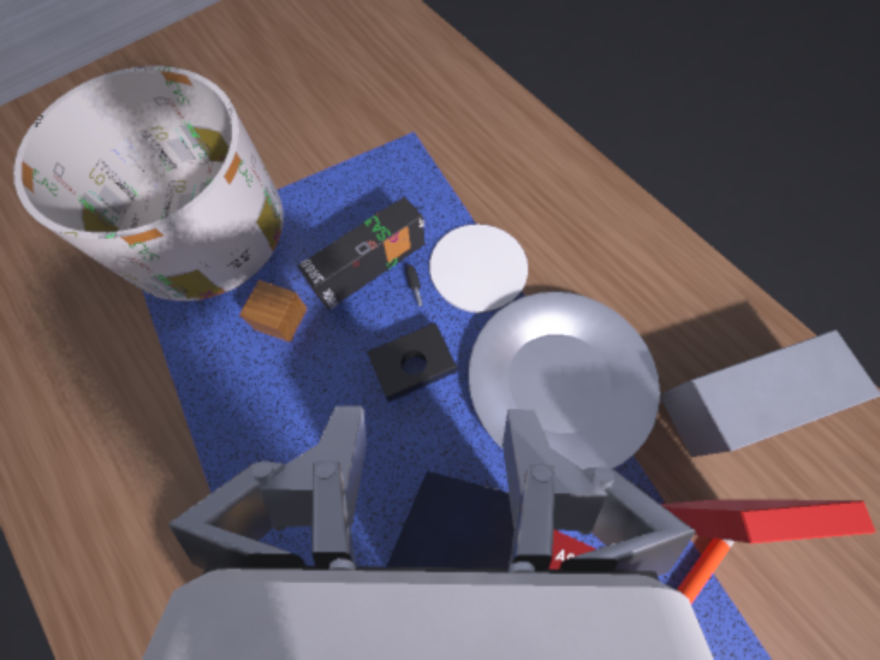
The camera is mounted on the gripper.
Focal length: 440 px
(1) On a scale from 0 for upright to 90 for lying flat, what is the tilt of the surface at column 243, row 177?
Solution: around 0°
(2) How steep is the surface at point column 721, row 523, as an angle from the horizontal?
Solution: around 90°
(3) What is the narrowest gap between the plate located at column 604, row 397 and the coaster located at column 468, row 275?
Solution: around 1.3 cm
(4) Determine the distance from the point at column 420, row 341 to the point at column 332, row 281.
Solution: around 8.6 cm
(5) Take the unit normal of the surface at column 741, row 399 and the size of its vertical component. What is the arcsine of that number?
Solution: around 90°
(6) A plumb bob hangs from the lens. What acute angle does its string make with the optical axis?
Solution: around 21°
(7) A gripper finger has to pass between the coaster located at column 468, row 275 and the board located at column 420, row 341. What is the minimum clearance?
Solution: around 2.8 cm
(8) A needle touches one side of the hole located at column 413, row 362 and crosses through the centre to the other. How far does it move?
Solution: around 2.1 cm
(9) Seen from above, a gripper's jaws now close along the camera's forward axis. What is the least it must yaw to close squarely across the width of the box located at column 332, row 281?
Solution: around 39°
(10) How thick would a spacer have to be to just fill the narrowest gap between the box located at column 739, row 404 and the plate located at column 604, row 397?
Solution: around 0.7 cm
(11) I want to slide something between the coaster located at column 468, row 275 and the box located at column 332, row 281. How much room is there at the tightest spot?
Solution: around 1.1 cm
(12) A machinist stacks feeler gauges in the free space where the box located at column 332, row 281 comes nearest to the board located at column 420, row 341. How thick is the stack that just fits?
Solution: around 5.9 cm
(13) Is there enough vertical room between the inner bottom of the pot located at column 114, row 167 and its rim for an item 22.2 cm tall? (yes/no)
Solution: no
